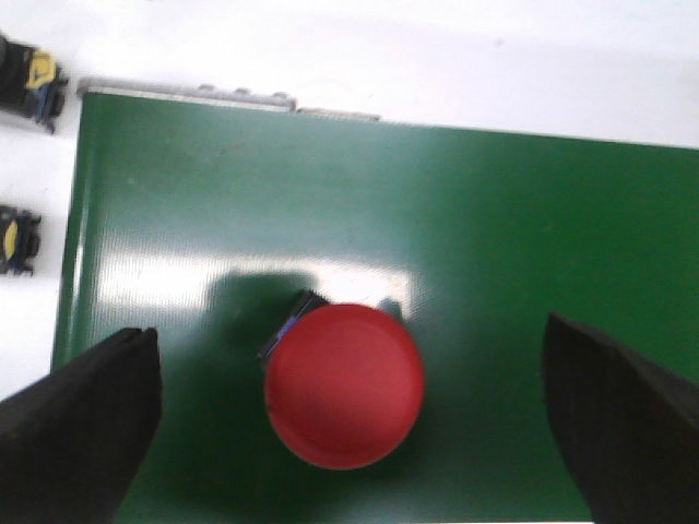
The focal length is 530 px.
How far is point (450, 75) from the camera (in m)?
0.287
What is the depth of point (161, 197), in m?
0.196
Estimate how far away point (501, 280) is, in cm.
20.9
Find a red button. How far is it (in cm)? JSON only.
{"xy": [345, 371], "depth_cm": 13.0}
